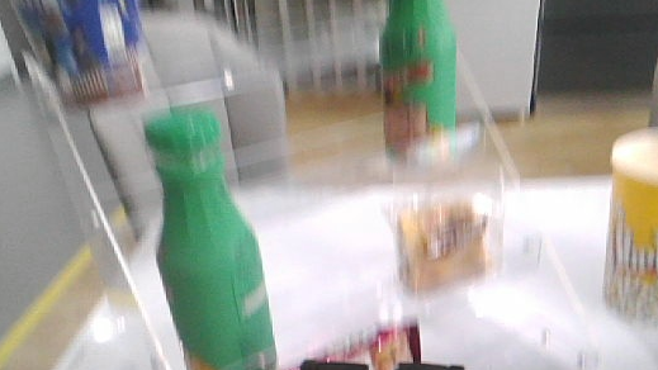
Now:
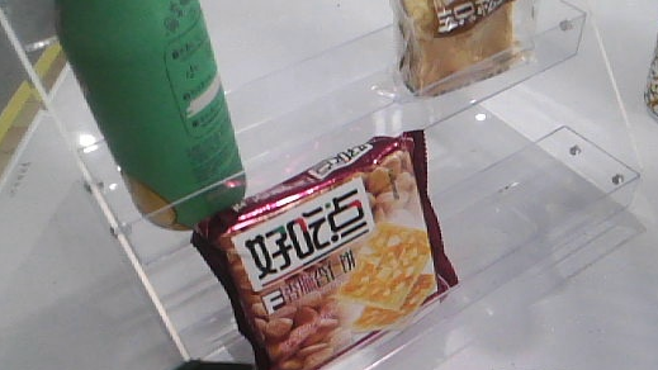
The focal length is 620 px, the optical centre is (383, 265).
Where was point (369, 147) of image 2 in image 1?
[375, 329]
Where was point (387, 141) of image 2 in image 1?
[389, 326]
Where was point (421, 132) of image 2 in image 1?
[416, 321]
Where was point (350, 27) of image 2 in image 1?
[358, 237]
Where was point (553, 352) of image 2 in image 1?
out of view
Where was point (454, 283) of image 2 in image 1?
out of view
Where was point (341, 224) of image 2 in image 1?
out of view
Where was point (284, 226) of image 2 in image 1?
out of view
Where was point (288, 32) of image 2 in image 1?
[307, 242]
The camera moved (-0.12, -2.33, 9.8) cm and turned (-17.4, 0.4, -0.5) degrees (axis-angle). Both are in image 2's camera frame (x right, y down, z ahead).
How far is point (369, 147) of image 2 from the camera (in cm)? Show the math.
Same point in image 1: (375, 329)
Lens distortion: small
Without the rotation = (375, 329) rotated by (17.4, -0.4, 0.5) degrees = (371, 139)
Parallax in y = 139 − 147 = -8 px, too small to triangulate
Estimated depth ≈ 35.9 cm
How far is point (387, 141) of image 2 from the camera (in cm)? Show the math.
Same point in image 1: (389, 326)
Lens distortion: small
Without the rotation = (389, 326) rotated by (17.4, -0.4, 0.5) degrees = (385, 136)
Parallax in y = 136 − 141 = -5 px, too small to triangulate
Estimated depth ≈ 36.1 cm
